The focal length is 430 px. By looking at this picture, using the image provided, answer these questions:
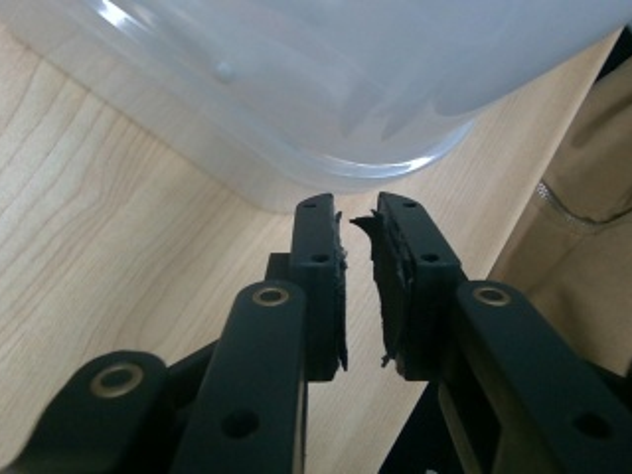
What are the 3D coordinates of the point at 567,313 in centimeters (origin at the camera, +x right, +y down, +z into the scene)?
(14.0, 4.2, 23.5)

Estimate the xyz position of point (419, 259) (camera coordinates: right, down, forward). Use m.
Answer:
(0.020, 0.004, 0.081)

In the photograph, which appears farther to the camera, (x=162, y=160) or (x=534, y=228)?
(x=534, y=228)

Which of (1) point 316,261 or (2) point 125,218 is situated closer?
(1) point 316,261

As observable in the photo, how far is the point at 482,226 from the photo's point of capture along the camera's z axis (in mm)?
237

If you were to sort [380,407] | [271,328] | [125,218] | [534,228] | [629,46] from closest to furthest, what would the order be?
[271,328]
[125,218]
[380,407]
[534,228]
[629,46]

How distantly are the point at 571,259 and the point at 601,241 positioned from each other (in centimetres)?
1.8

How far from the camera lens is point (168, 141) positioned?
201mm

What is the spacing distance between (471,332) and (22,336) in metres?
0.191

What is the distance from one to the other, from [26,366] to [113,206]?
77 millimetres

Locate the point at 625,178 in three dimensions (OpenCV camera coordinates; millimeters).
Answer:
(201, -38, 273)

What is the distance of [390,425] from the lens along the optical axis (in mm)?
217

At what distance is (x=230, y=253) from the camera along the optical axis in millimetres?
205

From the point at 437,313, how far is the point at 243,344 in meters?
0.039

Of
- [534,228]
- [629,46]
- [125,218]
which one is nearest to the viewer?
[125,218]

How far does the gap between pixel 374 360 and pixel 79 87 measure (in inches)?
7.51

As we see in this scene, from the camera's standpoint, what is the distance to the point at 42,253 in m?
0.187

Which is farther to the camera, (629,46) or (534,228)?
(629,46)

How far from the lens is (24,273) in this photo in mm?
185

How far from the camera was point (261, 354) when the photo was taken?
0.204 ft

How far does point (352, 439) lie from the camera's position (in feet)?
0.694

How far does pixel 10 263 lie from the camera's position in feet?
0.605
